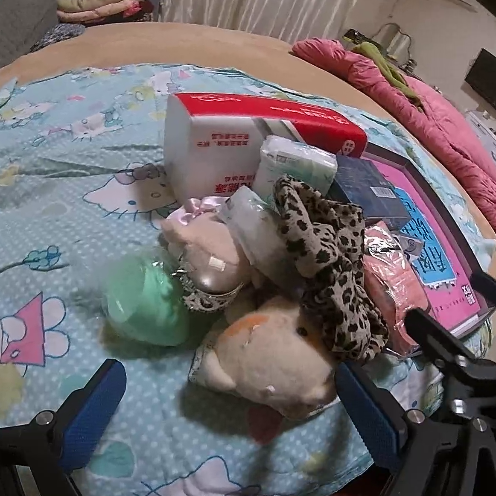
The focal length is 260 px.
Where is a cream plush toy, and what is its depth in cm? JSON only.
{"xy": [271, 357], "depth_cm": 10.5}
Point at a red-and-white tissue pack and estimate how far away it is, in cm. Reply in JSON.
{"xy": [214, 133], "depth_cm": 15.6}
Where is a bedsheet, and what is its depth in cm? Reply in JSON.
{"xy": [34, 184], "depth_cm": 18.1}
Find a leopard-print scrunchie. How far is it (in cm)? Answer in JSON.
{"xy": [354, 320], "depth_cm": 10.5}
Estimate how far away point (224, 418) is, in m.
0.13
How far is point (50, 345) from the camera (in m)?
0.13
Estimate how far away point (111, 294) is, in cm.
12.6
